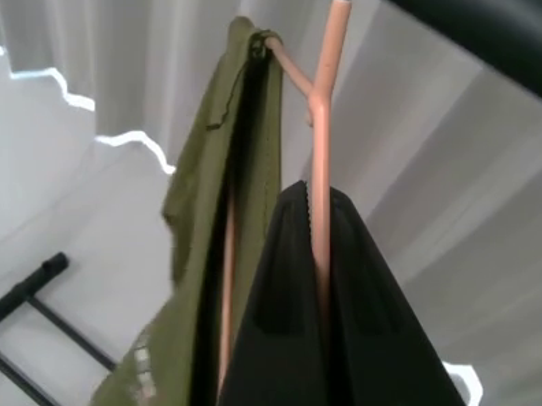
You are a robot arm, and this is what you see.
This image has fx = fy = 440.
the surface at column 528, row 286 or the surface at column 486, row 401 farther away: surface at column 486, row 401
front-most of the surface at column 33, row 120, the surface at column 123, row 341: surface at column 123, row 341
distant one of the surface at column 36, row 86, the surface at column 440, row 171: surface at column 36, row 86
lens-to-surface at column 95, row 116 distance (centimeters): 135
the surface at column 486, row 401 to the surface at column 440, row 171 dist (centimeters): 74
